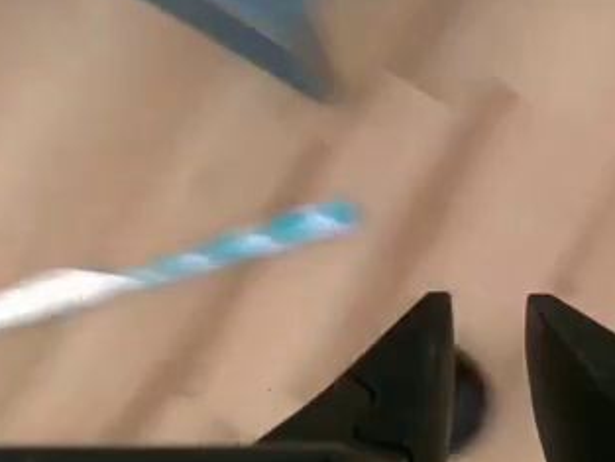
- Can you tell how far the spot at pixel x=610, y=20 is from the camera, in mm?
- 307 millimeters.
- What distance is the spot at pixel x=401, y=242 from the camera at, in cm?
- 33.0 centimeters.
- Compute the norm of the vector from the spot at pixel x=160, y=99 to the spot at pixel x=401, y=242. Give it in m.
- 0.143 meters.
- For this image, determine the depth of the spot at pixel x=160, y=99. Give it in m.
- 0.342 meters.
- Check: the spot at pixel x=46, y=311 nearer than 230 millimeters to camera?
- No.
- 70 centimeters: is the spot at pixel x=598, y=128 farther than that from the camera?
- No.
